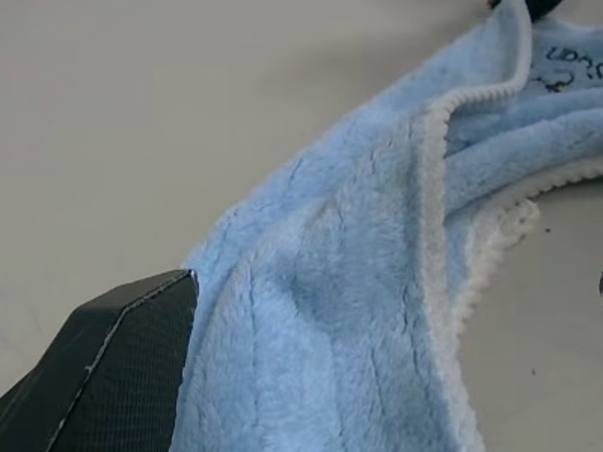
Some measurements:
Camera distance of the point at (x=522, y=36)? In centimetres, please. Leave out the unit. 27.4
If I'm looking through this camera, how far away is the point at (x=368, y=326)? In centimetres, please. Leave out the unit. 15.5
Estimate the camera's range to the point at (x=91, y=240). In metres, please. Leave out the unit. 0.215
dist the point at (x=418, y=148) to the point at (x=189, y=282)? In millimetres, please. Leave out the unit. 97
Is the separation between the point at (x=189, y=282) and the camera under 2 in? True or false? False.
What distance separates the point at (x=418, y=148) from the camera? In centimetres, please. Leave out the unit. 17.6
